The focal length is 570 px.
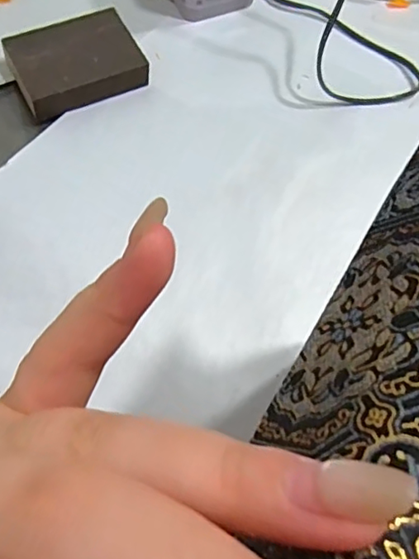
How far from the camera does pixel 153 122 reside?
0.445 m

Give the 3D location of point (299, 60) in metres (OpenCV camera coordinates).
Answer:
(0.076, -0.188, 0.483)

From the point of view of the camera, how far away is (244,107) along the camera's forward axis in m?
0.458

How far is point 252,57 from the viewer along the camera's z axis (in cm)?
48.4

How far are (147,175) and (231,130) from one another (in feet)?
0.261

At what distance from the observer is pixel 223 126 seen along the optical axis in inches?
17.62

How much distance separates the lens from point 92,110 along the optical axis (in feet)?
1.444

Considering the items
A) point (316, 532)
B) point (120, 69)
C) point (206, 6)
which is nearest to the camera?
point (316, 532)

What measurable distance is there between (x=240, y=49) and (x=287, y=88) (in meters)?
0.060

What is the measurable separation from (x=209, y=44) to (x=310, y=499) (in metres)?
0.461

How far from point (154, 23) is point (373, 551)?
479 millimetres

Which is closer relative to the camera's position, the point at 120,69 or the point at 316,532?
the point at 316,532

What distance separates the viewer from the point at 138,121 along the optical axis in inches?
17.45

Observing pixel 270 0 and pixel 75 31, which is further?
pixel 270 0

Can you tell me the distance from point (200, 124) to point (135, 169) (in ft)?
0.223

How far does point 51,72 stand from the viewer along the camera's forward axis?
41.9cm

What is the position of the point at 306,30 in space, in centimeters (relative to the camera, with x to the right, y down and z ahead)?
(8.5, -22.2, 49.8)

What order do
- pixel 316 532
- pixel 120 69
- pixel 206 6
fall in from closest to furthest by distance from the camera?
pixel 316 532 → pixel 120 69 → pixel 206 6

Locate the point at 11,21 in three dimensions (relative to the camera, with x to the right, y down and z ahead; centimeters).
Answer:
(-17.1, -22.3, 46.5)

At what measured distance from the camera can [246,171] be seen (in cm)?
42.9

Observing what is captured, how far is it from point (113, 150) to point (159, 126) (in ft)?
0.146

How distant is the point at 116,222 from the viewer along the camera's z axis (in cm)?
40.3
